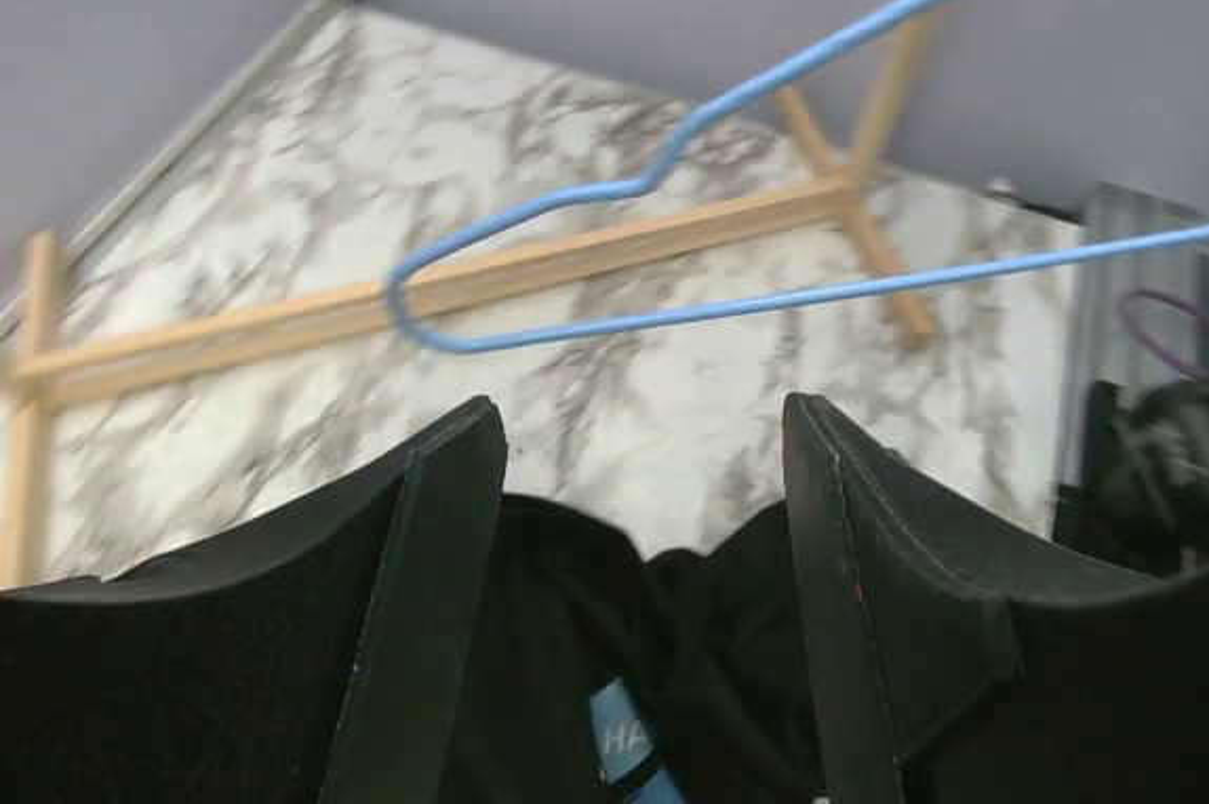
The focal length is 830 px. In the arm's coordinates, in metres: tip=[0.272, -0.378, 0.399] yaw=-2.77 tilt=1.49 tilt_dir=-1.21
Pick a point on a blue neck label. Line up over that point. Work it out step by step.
Blue neck label: pixel (622, 741)
Where the gripper would land: (623, 716)
Gap right in the image ≈ 0.000 m
Gap up in the image ≈ -0.011 m
Image right, in the arm's axes = (cos(yaw), sin(yaw)) = (cos(-2.77), sin(-2.77)) = (-0.932, -0.363)
Image up, in the arm's axes = (-sin(yaw), cos(yaw)) = (0.363, -0.932)
Move = gap right * image right + gap up * image up = 0.000 * (-0.932, -0.363) + (-0.011) * (0.363, -0.932) = (-0.004, 0.010) m
Target = tip + move = (0.272, -0.378) + (-0.004, 0.010) = (0.268, -0.368) m
Distance to move = sqrt((-0.004)^2 + 0.010^2) = 0.011 m
Lined up already (within 0.02 m)? 0.011 < 0.02, so yes
